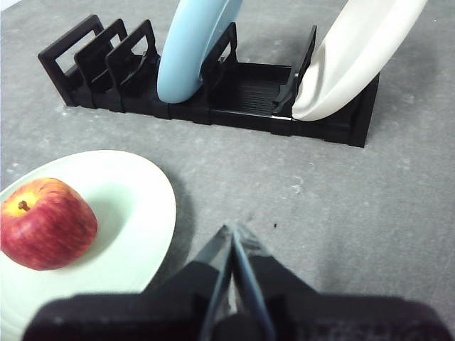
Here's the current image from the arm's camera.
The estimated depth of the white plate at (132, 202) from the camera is 0.323 m.
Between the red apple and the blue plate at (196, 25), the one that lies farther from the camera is the blue plate.
